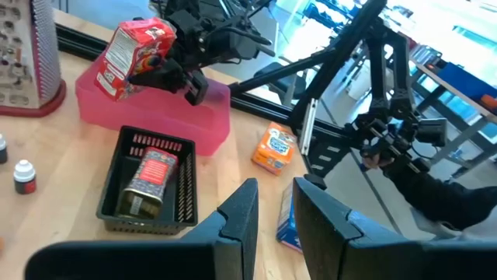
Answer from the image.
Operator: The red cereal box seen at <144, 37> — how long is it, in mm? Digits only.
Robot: 134
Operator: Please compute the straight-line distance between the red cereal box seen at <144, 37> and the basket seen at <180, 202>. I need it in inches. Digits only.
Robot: 9.0
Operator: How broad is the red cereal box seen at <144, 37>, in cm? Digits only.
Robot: 6.6
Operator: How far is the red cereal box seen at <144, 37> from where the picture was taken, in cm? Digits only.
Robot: 32.7
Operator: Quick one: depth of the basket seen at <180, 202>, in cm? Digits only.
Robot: 36.0
